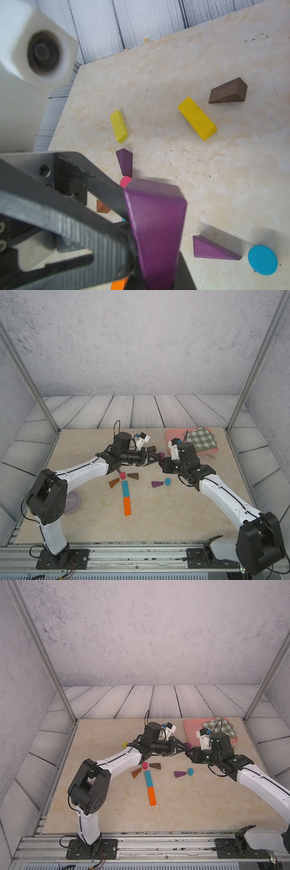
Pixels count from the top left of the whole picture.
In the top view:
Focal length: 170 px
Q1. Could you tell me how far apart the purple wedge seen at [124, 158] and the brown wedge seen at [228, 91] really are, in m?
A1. roughly 0.231 metres

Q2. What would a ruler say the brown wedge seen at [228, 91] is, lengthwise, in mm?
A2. Roughly 61 millimetres at its longest.

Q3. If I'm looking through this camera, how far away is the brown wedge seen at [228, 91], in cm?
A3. It's about 29.4 centimetres away.

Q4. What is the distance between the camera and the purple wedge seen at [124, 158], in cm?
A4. The purple wedge seen at [124, 158] sits about 36.4 centimetres away.

